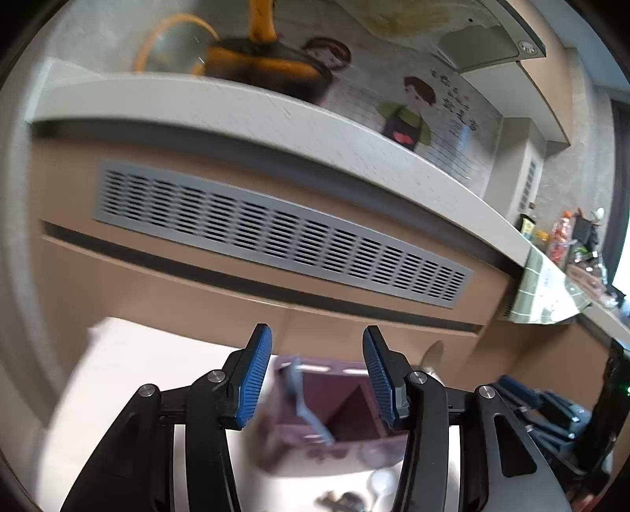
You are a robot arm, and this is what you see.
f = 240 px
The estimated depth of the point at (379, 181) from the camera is 0.253 m.
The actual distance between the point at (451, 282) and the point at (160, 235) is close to 0.442 m.
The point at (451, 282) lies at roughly 0.368 m from the camera.
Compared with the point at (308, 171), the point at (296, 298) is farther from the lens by 0.070 m.
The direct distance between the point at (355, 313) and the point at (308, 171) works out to 0.215 m.
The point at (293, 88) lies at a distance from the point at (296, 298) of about 0.391 m.
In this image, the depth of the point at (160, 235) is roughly 0.250 m.
